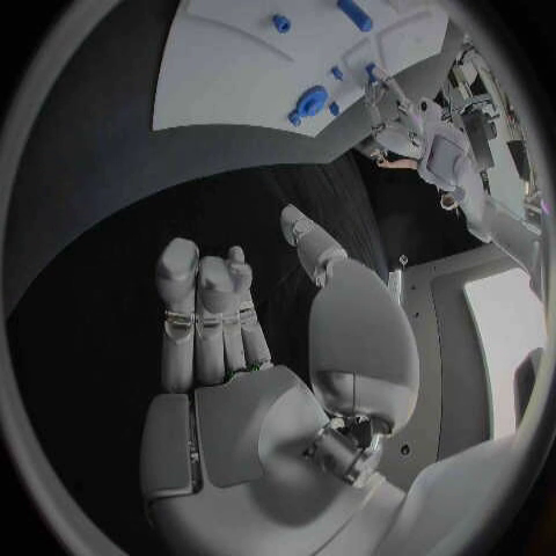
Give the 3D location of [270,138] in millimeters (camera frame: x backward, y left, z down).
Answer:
(-292, 6, -247)

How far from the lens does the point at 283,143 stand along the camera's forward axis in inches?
13.42

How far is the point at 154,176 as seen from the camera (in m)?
0.18

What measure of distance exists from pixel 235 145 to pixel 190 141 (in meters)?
0.10

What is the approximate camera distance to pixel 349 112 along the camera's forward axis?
1.009 feet

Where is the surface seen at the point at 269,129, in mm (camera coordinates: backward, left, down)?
(-259, 8, -239)

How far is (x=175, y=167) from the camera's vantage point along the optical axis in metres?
0.20

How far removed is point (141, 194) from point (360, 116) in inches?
23.54

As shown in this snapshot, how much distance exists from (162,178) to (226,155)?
0.423ft

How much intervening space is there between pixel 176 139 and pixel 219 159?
11.6 centimetres

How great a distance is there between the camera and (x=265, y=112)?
202mm

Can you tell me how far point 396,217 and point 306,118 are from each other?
129.45 inches

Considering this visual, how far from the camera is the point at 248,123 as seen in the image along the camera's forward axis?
207 millimetres

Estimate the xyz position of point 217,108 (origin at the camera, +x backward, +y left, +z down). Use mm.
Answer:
(-147, 72, -174)

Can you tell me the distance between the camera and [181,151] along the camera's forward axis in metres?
0.18

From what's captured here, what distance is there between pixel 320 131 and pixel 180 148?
365mm

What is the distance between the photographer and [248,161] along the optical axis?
1.115ft

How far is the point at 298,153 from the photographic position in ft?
1.46
